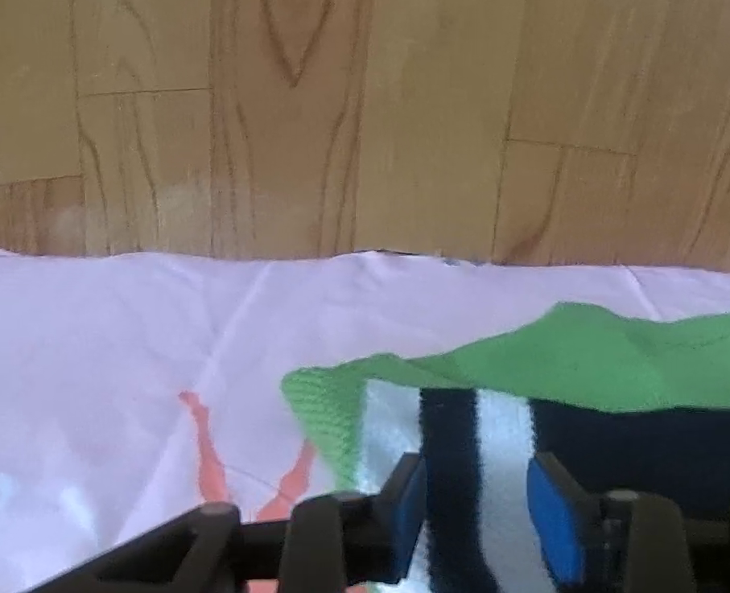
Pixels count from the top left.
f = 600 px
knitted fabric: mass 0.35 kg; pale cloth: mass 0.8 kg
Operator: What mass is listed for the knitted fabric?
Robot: 0.35 kg
Operator: Range to the surface at (x=315, y=179)?
Robot: approx. 352 millimetres
Operator: Is the pink sheet at (x=28, y=404) nearer to the point the photo was taken from than the surface at (x=6, y=294)?
Robot: yes
Operator: The green knit garment at (x=672, y=376) is how far from the camera?
Robot: approx. 246 millimetres
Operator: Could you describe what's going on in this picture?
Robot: A dark gripper with blue pads reaches over a knitted item in green, black and white. The item lies on a pale pinkish cloth with some coral-coloured markings, and a wood-patterned surface fills the top of the view.
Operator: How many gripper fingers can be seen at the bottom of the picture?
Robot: Two gripper fingers can be seen.
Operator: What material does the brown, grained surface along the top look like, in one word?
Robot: Wood
